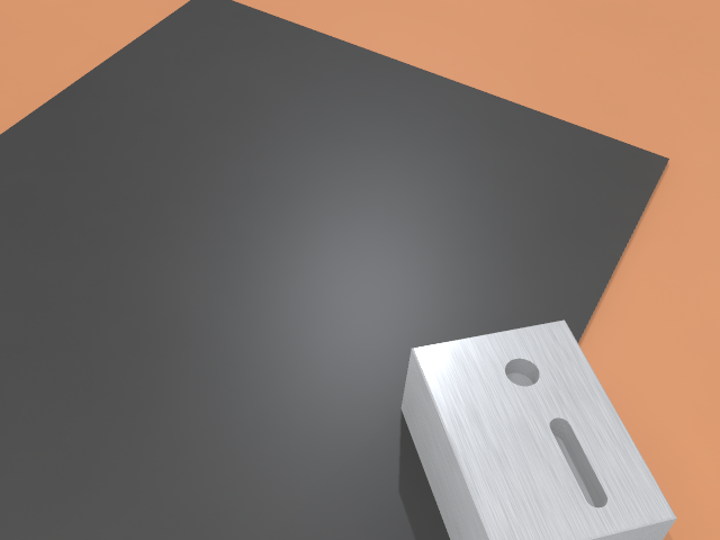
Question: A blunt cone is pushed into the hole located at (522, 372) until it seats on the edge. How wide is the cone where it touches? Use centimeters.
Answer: 1

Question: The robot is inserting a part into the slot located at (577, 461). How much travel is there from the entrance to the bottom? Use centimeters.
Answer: 1

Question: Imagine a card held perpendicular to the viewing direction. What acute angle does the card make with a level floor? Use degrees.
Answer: 44

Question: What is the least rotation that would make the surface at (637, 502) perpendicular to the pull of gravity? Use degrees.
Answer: 0

